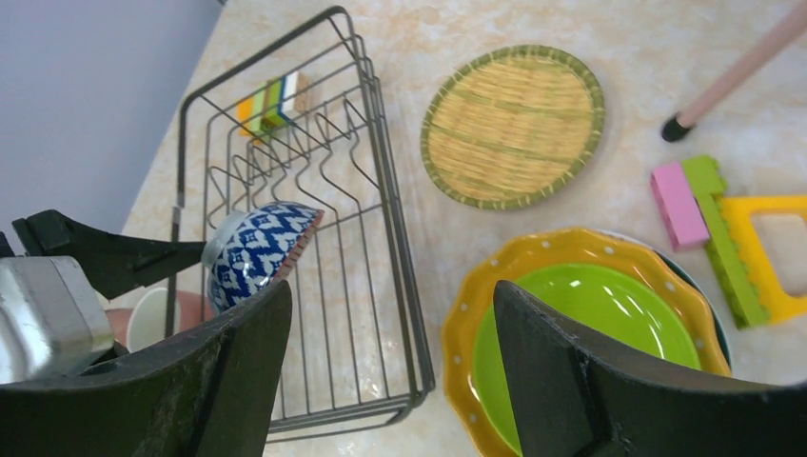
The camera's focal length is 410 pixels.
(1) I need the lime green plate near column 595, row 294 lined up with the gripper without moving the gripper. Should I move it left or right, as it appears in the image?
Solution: left
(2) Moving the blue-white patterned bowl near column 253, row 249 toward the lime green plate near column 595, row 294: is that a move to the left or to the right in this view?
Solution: right
